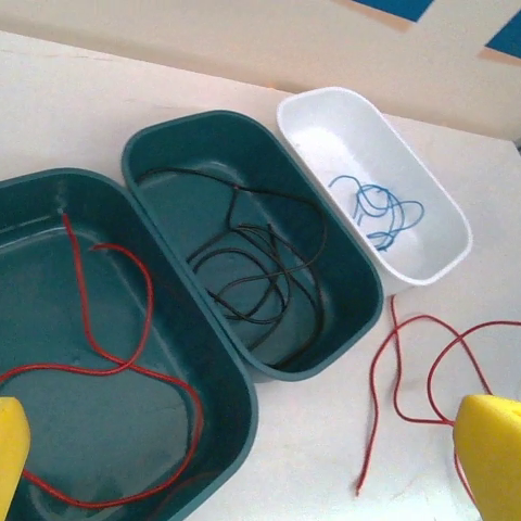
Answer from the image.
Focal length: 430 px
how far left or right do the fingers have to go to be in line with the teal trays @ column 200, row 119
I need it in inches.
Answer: Left: 1.3 inches
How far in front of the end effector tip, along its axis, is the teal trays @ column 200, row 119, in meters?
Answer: 0.340 meters
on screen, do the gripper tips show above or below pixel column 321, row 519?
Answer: Above
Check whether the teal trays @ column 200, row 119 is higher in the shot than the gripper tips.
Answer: Yes
